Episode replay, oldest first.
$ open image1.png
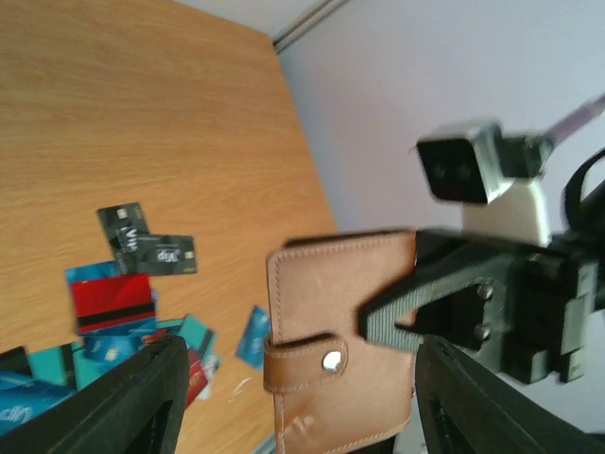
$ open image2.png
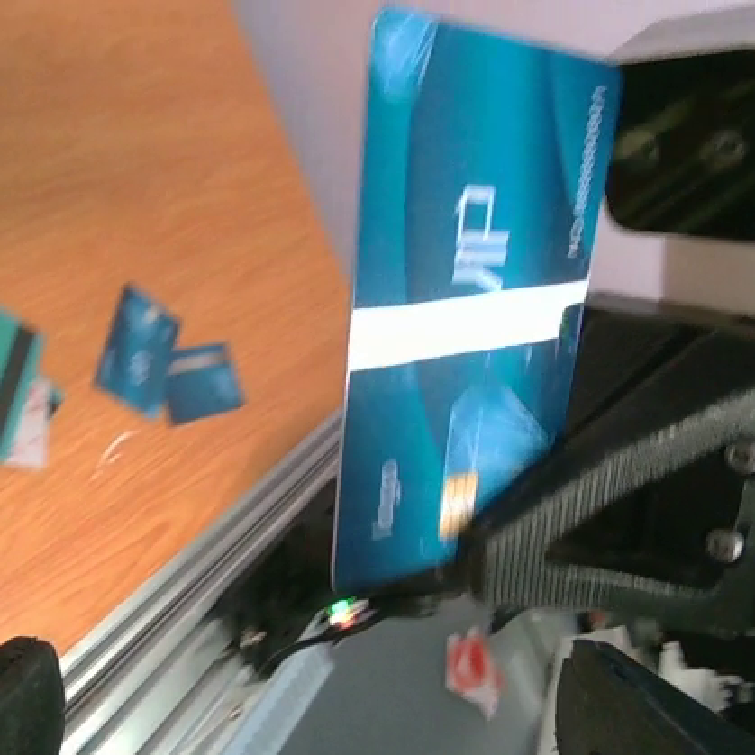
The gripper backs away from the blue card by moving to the right.
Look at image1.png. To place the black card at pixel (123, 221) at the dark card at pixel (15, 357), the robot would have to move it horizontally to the left in the image.
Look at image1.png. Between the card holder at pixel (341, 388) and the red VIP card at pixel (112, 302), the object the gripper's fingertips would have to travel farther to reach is the red VIP card.
